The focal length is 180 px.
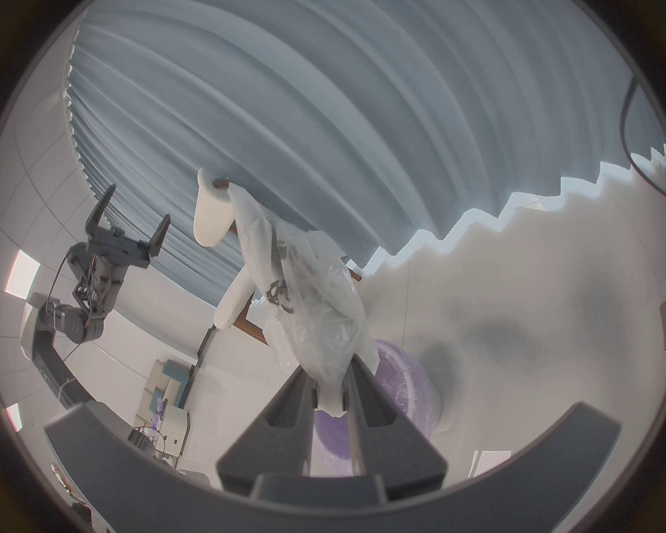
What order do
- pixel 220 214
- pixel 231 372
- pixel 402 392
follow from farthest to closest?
pixel 231 372 > pixel 220 214 > pixel 402 392

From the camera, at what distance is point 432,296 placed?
0.54m

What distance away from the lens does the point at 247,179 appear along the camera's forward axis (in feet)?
1.89

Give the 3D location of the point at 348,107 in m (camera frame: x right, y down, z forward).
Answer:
(0.038, -0.381, 0.343)

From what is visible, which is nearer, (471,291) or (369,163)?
(471,291)

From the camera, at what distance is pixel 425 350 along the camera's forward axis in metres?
0.45

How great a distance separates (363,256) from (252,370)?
3.523 ft

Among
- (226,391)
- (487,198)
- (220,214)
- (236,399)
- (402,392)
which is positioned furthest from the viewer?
(226,391)

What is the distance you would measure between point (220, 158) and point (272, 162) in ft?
0.68

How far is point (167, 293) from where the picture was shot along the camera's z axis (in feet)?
7.37

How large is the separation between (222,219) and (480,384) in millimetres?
1035

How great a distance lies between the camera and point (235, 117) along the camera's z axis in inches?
17.89

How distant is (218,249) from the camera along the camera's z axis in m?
1.14

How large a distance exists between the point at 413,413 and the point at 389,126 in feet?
1.93

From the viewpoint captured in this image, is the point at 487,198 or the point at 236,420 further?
the point at 236,420

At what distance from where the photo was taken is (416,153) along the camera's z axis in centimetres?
42.1

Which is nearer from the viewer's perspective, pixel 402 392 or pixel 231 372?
pixel 402 392

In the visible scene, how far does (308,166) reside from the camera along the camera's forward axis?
0.50 m

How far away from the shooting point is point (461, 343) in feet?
1.26

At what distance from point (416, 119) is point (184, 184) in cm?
96.3

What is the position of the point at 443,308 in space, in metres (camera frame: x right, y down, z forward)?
(0.334, 0.125, 0.484)

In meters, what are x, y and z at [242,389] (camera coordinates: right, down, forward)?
(-0.631, 0.855, 1.028)

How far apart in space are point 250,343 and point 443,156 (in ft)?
5.64
